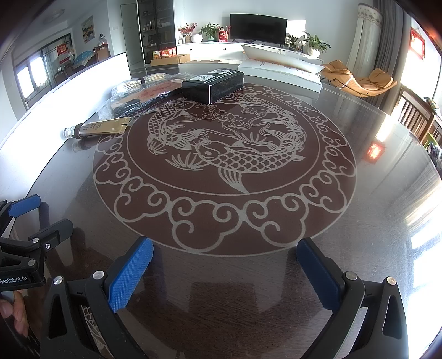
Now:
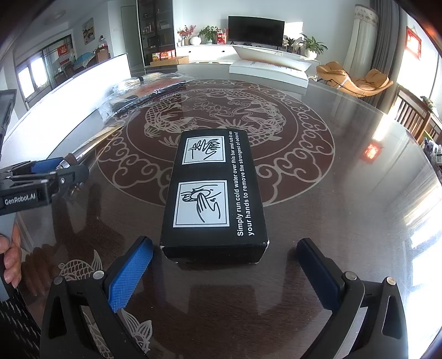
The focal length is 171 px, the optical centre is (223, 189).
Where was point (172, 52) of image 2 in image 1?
[173, 49]
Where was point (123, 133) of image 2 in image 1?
[123, 147]
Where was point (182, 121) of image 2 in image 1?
[191, 134]
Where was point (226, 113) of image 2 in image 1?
[241, 124]
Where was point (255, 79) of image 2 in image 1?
[266, 82]
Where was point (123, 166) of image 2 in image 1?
[125, 192]
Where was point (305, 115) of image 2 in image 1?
[324, 126]
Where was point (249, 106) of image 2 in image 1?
[266, 116]
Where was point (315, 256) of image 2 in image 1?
on the gripper
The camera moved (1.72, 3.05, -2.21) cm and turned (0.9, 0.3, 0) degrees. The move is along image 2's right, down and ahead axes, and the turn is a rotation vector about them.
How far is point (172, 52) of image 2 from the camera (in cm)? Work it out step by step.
Match in image 1: (173, 49)
Lens distortion: too large to triangulate
Depth by eye ≈ 211.3 cm
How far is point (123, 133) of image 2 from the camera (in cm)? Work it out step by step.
Match in image 1: (123, 147)
Lens distortion: too large to triangulate
Depth by eye ≈ 20.3 cm
